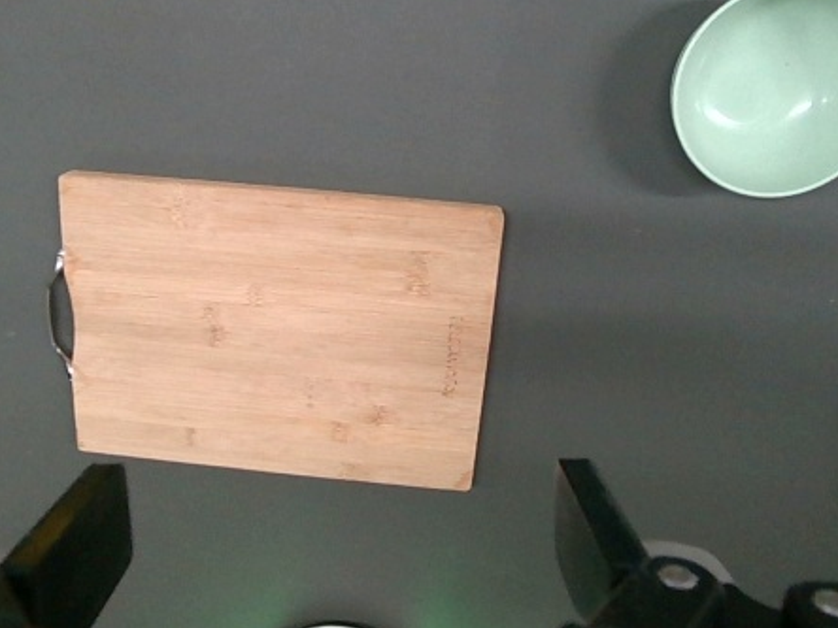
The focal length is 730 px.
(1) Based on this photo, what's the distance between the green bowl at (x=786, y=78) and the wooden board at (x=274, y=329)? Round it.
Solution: approx. 40cm
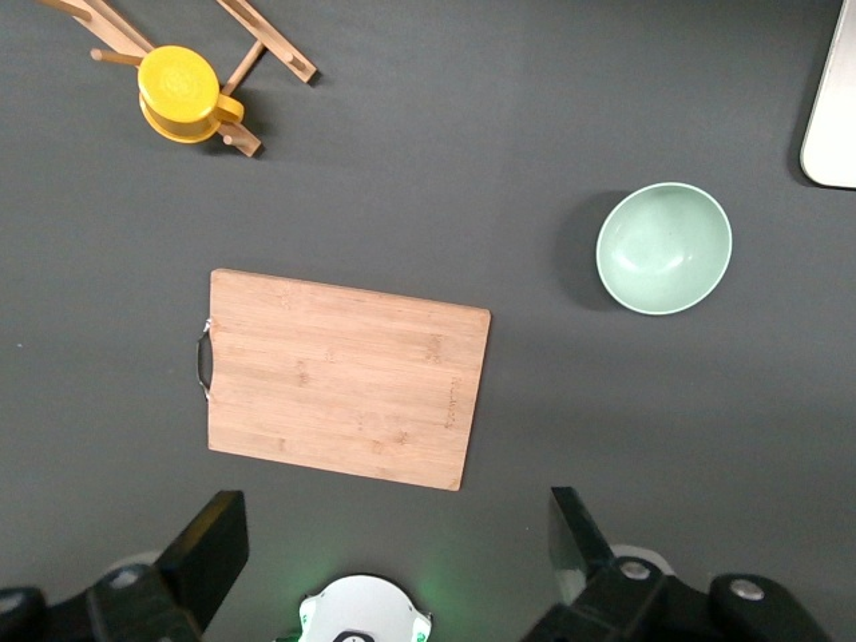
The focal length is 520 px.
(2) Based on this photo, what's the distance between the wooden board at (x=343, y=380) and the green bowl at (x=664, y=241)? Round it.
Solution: approx. 40cm
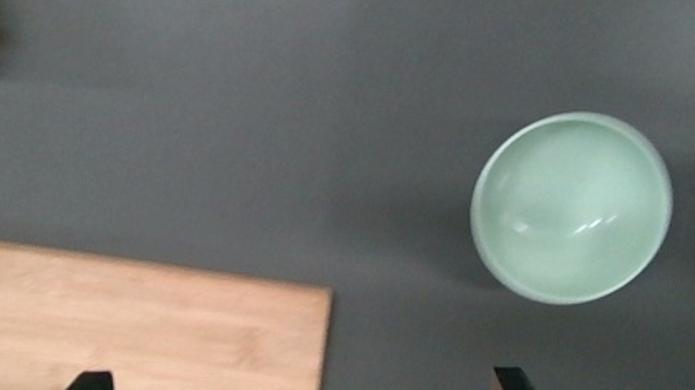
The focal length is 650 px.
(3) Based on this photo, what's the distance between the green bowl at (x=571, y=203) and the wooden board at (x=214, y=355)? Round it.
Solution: approx. 30cm
